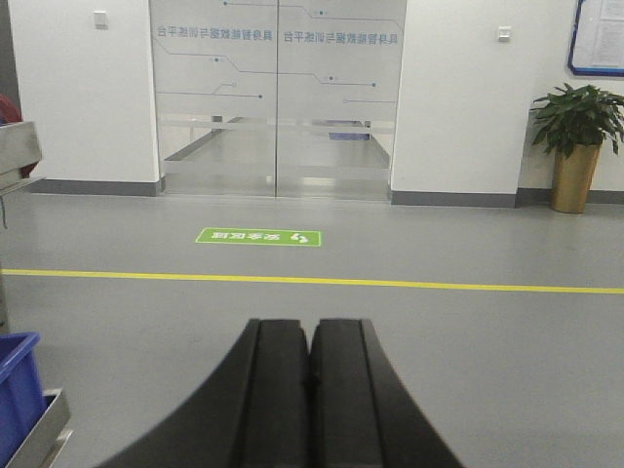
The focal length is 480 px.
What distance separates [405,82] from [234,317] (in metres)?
2.308

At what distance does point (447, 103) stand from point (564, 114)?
0.798 metres

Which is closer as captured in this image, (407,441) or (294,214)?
(407,441)

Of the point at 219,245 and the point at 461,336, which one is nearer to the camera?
the point at 461,336

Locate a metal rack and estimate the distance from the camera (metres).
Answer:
(43, 435), 0.889 metres

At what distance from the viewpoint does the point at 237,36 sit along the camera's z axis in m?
3.491

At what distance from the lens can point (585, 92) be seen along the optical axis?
3.372 m

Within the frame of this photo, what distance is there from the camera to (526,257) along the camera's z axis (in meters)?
2.713

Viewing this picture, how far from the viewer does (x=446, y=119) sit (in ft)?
11.698

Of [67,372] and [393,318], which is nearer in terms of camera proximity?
[67,372]

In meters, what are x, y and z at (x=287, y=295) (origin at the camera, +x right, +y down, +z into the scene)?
(-0.076, 0.384, 2.182)

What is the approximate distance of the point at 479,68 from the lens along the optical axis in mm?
3465

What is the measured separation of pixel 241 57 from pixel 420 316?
7.814ft

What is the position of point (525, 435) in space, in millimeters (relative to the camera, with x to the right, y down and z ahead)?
(642, 649, 1392)

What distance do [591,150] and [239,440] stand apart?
398.6 cm

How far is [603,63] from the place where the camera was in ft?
11.921

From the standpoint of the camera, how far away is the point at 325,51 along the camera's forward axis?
3492 millimetres

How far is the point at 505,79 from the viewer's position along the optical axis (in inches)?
137.25
